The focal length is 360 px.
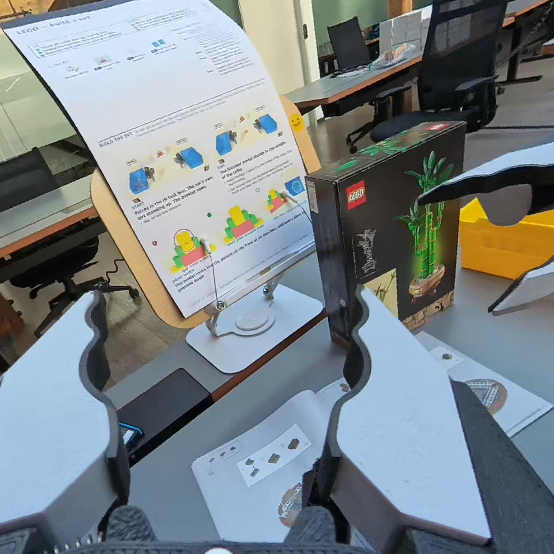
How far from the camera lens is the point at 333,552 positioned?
0.161ft

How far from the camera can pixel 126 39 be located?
487 mm

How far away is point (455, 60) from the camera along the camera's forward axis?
2.414 m

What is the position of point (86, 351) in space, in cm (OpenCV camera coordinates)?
(-5.2, 2.0, 9.0)

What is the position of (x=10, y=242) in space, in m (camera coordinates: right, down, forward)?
(-1.053, -0.129, 1.322)

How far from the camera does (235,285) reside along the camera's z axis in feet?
1.658

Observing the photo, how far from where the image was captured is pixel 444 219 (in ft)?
1.742

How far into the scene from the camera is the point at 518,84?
480.8cm

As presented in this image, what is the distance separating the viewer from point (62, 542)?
0.179 ft

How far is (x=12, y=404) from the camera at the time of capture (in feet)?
0.235

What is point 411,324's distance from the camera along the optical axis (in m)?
0.574

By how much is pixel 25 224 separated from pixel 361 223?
1.622 meters

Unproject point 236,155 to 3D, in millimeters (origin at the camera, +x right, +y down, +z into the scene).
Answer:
(-62, -162, 524)
